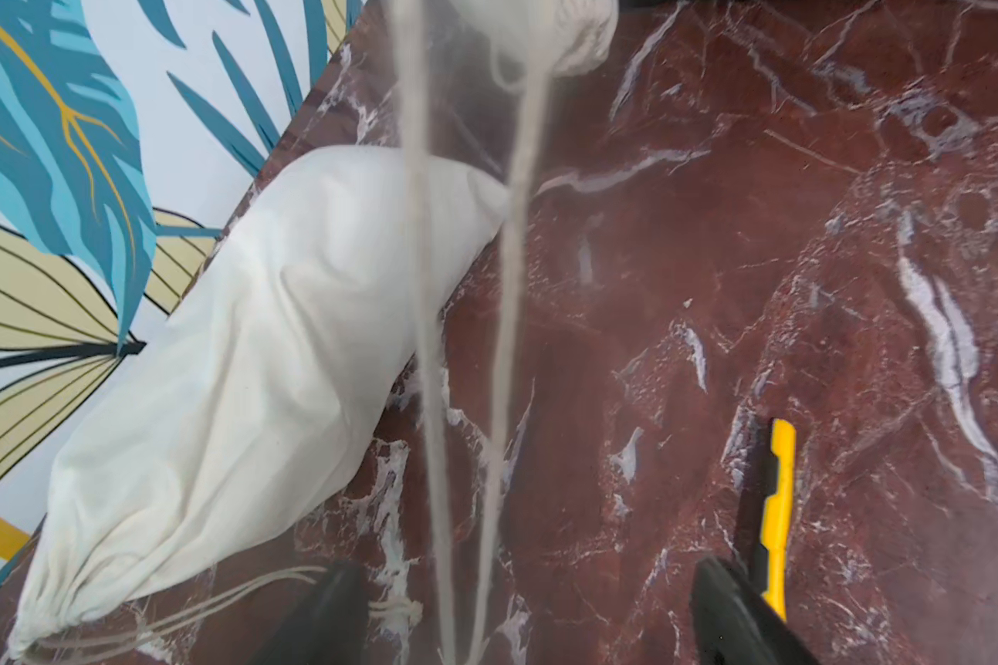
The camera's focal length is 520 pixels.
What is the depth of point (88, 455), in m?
0.210
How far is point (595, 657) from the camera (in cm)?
23.2
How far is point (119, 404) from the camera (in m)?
0.230
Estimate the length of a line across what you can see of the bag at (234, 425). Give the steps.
Real span ≈ 11.5 cm
Edges: (142, 353), (326, 498)
Apparent span = √((326 - 142)² + (498 - 353)²) = 234 px
